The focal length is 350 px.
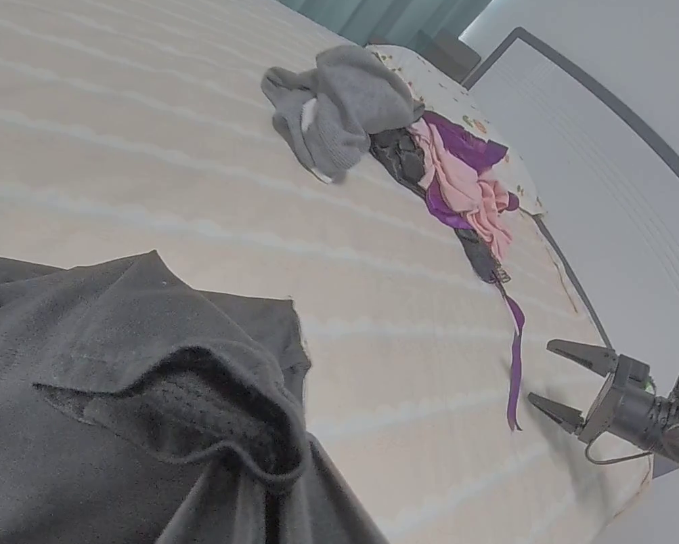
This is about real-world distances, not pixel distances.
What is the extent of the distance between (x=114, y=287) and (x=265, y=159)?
0.786ft

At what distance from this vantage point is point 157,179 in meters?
0.244

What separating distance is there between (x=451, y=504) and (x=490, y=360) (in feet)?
0.651

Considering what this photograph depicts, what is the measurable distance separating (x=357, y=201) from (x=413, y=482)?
0.299 m

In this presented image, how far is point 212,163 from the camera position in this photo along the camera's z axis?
0.296 m

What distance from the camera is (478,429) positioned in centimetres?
32.4

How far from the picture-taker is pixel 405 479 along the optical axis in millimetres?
240

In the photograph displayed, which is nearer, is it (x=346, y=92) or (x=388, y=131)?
(x=346, y=92)

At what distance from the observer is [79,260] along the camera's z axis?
0.568ft

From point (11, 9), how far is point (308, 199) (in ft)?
1.394

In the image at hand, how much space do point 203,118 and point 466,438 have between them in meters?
0.405

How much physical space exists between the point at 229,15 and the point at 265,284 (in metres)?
0.637

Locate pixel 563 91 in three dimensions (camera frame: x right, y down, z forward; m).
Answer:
(0.763, -0.575, 1.003)

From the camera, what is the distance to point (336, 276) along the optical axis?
0.315 m

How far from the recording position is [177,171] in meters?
0.264

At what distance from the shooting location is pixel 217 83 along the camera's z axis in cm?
38.6

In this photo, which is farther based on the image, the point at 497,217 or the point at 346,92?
the point at 497,217

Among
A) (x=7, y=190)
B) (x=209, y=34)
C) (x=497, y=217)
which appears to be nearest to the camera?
(x=7, y=190)

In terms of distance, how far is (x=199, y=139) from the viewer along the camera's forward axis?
0.302m

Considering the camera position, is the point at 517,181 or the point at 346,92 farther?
the point at 517,181

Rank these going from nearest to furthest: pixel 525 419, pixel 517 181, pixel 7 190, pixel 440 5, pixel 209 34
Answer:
pixel 7 190
pixel 525 419
pixel 209 34
pixel 517 181
pixel 440 5

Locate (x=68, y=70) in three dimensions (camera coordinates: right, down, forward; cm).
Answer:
(-25.3, -19.6, 24.2)

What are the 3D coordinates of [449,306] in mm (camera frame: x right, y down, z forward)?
(131, 41, 416)
